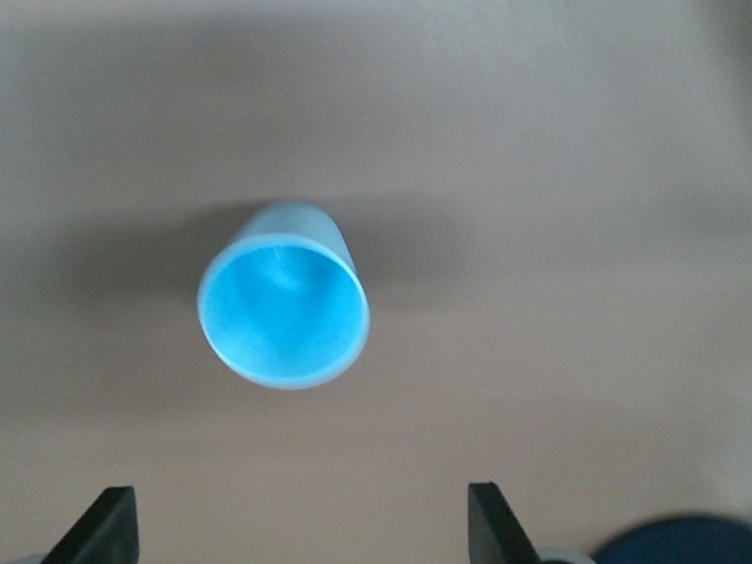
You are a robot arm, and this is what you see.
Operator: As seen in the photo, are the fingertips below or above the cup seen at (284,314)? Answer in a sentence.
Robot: In the photo, the fingertips are below the cup seen at (284,314).
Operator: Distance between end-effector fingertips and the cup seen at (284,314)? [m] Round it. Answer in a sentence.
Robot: The gap between the jaw tips and the cup seen at (284,314) is about 0.17 metres.
